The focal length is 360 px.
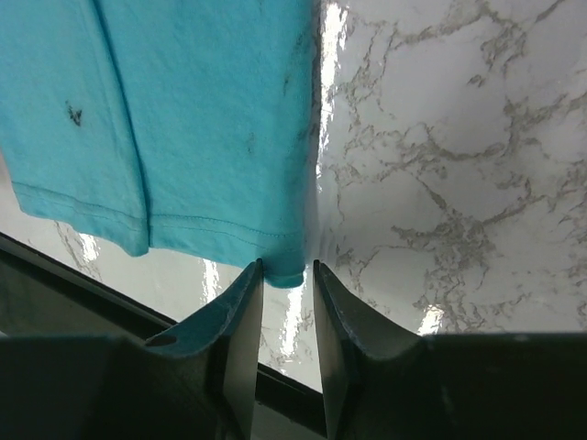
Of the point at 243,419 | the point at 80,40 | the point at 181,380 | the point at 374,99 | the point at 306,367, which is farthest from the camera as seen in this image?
the point at 306,367

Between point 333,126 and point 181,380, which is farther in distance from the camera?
point 333,126

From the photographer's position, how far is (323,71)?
0.120 metres

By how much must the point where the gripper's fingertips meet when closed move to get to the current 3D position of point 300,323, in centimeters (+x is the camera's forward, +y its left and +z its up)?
(2.9, -0.6, -3.0)

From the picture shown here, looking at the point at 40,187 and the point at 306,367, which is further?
the point at 40,187

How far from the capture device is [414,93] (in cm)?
11.0

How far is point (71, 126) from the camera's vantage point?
0.591 ft

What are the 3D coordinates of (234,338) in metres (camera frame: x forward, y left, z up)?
(0.076, 0.012, -0.025)

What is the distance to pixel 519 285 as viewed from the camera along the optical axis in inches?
4.80

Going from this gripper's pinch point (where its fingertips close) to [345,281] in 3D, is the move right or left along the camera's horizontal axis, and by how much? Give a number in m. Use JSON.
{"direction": "right", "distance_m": 0.025}

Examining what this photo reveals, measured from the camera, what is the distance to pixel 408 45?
10.5 centimetres

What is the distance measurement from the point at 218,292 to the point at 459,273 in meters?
0.122

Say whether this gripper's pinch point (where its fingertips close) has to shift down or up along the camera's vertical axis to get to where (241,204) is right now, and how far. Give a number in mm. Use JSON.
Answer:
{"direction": "up", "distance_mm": 27}

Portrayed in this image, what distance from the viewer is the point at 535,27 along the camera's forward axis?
0.299 ft

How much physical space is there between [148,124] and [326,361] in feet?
0.405

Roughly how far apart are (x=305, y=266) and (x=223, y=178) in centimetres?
5.2

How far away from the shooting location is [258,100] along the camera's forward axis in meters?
0.129

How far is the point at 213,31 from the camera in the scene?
0.411ft

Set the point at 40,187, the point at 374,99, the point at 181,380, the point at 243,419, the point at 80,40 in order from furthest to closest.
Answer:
the point at 40,187
the point at 80,40
the point at 374,99
the point at 243,419
the point at 181,380

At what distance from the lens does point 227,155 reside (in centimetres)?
14.5

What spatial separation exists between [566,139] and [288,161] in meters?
0.085

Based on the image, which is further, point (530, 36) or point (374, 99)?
point (374, 99)

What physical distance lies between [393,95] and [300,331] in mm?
120

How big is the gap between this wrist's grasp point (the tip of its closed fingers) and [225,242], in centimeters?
3.5

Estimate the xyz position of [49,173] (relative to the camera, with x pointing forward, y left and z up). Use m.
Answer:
(0.207, 0.141, 0.028)

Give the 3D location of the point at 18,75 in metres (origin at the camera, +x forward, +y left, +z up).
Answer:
(0.184, 0.141, 0.075)

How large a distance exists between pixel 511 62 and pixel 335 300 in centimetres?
8.1
